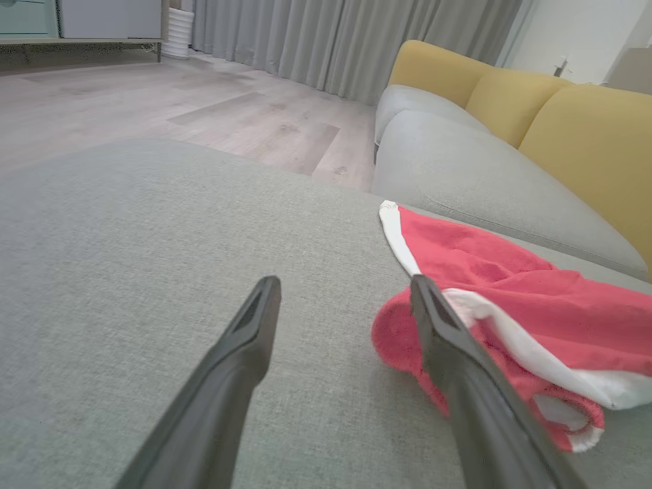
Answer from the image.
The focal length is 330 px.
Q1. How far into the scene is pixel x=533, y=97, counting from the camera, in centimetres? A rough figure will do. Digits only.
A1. 152

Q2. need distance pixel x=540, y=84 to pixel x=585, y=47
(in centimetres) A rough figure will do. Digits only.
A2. 64

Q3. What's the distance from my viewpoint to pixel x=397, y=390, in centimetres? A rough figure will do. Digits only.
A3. 19

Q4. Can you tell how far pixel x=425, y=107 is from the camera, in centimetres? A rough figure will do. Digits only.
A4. 167

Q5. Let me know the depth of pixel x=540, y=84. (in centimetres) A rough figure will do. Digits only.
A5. 152

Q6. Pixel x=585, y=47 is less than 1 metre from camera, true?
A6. nope

